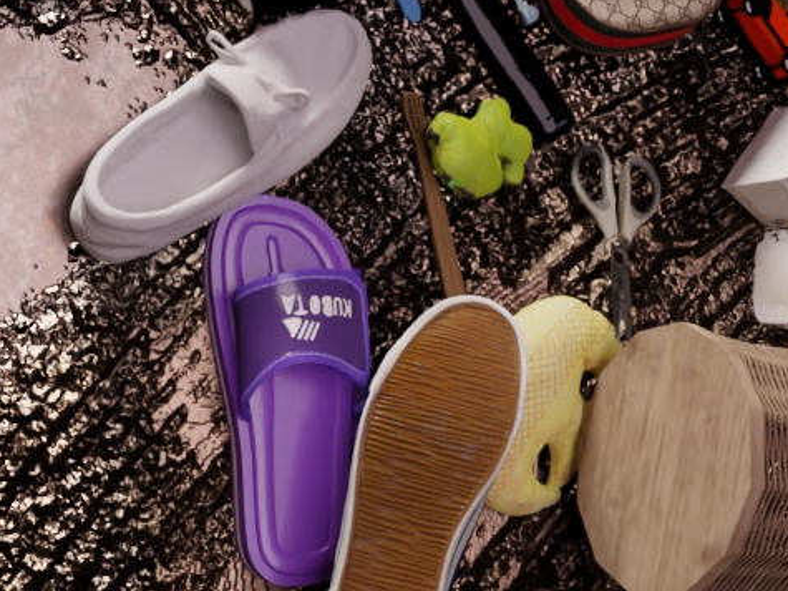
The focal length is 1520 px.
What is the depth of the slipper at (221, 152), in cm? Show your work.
Edge pixels: (96, 258), (344, 11)
Actual size parallel to the image plane ≈ 23.8 cm
Size in pixels = √((344 − 96)² + (258 − 11)²) = 350 px
Depth = focal length × actual size / size in pixels = 1520 × 23.8 / 350 = 103.4 cm
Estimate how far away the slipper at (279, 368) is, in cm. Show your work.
Edge pixels: (273, 196), (323, 583)
Actual size parallel to the image plane ≈ 26.4 cm
Size in pixels = √((323 − 273)² + (583 − 196)²) = 390 px
Depth = focal length × actual size / size in pixels = 1520 × 26.4 / 390 = 102.9 cm
